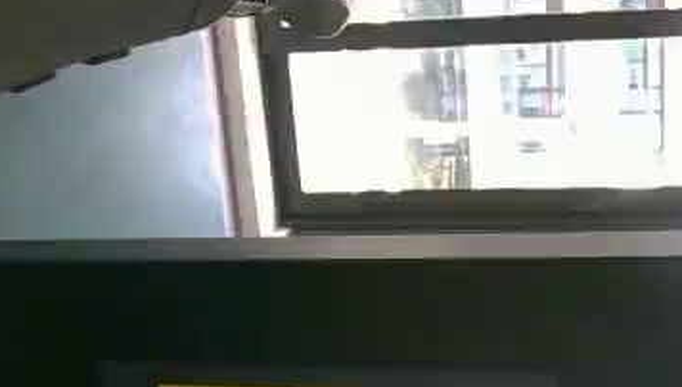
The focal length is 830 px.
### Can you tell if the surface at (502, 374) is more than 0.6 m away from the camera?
no

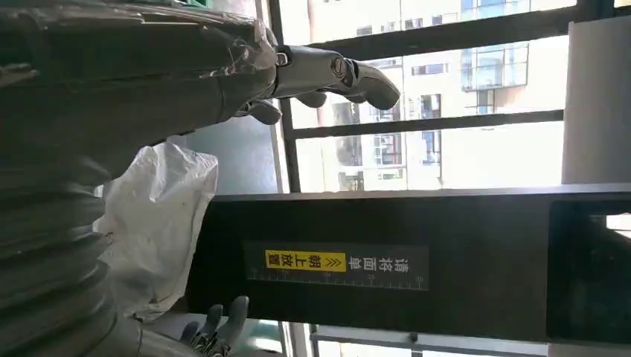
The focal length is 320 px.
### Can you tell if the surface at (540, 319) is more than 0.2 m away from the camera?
yes

